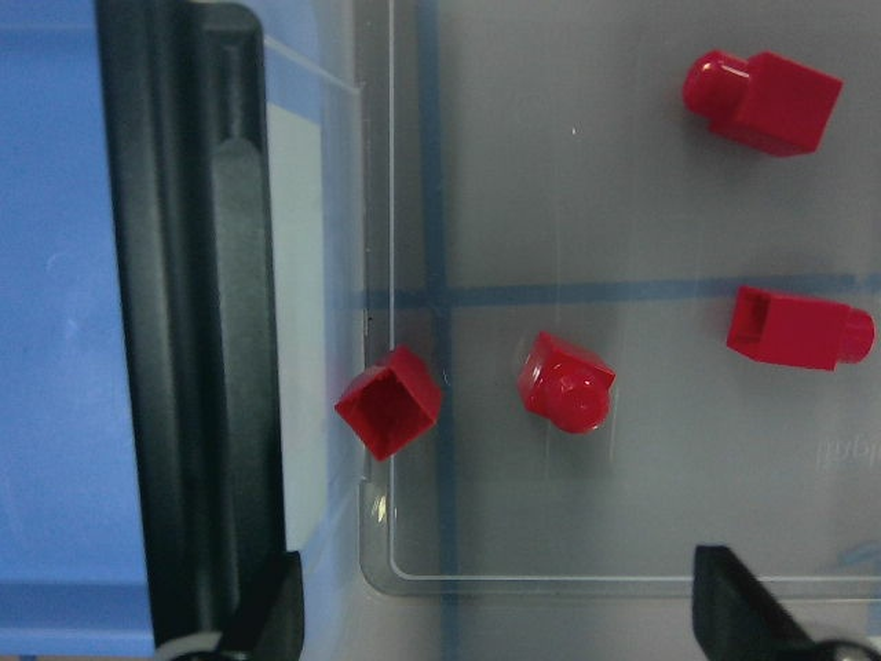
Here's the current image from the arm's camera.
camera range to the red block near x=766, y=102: 10 inches
